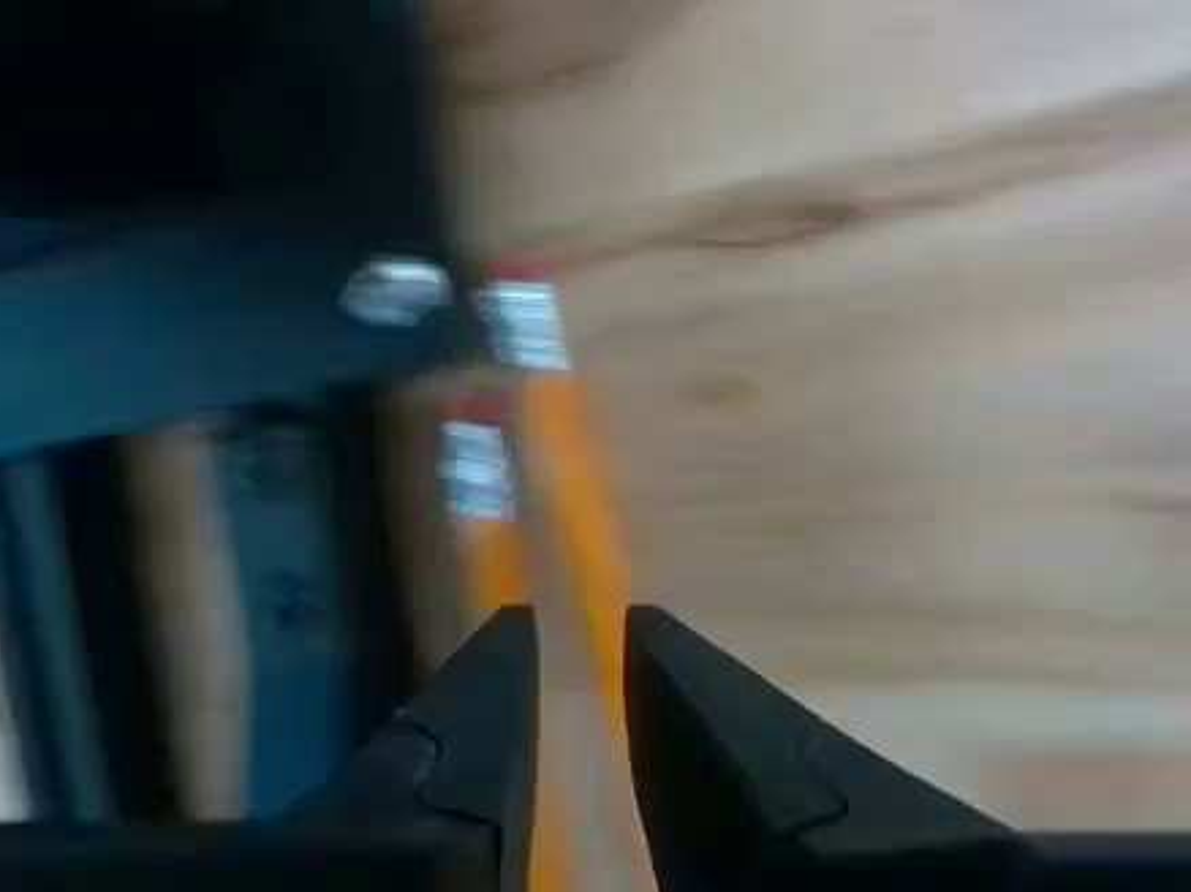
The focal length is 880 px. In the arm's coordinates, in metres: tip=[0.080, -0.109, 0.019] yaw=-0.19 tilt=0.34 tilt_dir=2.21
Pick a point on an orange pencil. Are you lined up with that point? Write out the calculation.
Orange pencil: at (561, 518)
Spot straight below the gripper: (636, 571)
Offset right in the image: about -0.014 m
Offset up in the image: about 0.009 m
Image right, in the arm's axes = (cos(yaw), sin(yaw)) = (cos(-0.19), sin(-0.19)) = (0.982, -0.189)
Image up, in the arm's axes = (-sin(yaw), cos(yaw)) = (0.189, 0.982)
Move = offset right * image right + offset up * image up = -0.014 * (0.982, -0.189) + 0.009 * (0.189, 0.982) = (-0.012, 0.011) m
New position = tip + move = (0.080, -0.109) + (-0.012, 0.011) = (0.068, -0.098) m
Distance to move = sqrt((-0.012)^2 + 0.011^2) = 0.016 m
Lined up (within 0.02 m)? 0.016 < 0.02, so yes
